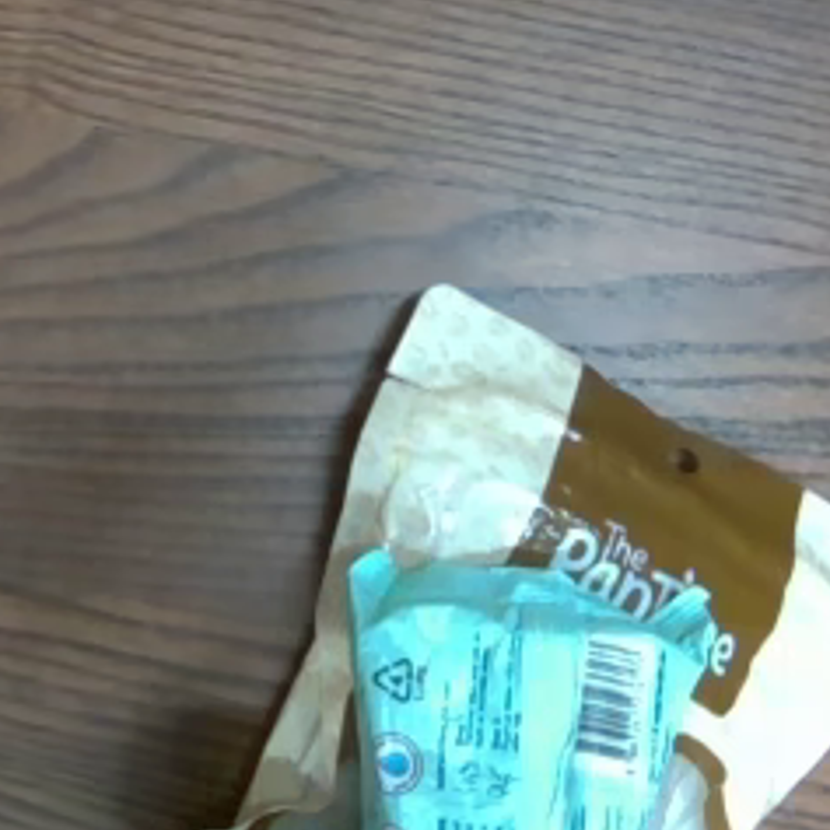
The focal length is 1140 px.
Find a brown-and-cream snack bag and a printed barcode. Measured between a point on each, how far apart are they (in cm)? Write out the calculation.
Brown-and-cream snack bag: at (516, 471), depth ~ 26.2 cm
Printed barcode: at (611, 719), depth ~ 24.1 cm
Difference in the image plane ~ 5.5 cm
Depth difference = 26.2 - 24.1 = 2.1 cm
Distance = sqrt(difference in the image plane**2 + depth difference**2) = sqrt(5.5**2 + 2.1**2) = 5.9 cm
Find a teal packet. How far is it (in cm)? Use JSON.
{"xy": [523, 688], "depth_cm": 24.3}
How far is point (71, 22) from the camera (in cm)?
29.7
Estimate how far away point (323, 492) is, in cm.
29.7
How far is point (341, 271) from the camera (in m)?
0.30
